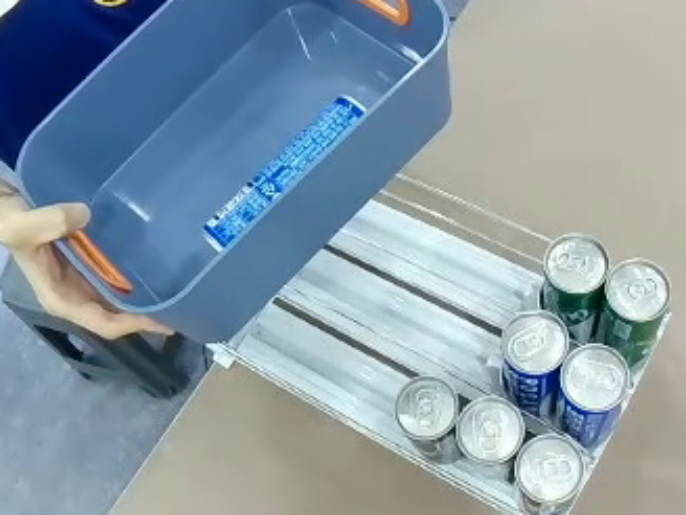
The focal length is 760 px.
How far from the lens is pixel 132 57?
0.54 m

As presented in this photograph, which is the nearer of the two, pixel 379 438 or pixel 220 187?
pixel 220 187

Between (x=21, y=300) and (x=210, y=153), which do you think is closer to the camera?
(x=210, y=153)

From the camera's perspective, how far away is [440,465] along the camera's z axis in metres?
0.65

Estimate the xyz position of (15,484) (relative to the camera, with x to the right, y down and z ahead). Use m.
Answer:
(-0.828, 0.572, 1.729)

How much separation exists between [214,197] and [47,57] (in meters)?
0.22

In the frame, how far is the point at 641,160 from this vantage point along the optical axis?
0.75m

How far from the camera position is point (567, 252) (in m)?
0.58

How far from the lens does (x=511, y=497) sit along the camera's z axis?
62.5 cm

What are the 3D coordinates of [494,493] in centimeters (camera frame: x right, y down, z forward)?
(13.4, 20.3, 62.7)

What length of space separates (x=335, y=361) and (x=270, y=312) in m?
0.09

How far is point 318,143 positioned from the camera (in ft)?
1.68

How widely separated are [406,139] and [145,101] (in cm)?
21.1

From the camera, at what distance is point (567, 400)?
1.745ft

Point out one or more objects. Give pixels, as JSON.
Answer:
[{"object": "blue-grey rectangular plastic bin", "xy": [245, 151]}, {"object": "low clear-plastic three-lane dispenser", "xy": [348, 317]}]

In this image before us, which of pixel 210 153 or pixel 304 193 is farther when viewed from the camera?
pixel 210 153

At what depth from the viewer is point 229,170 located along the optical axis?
1.898 ft

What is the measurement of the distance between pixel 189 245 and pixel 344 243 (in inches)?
10.08
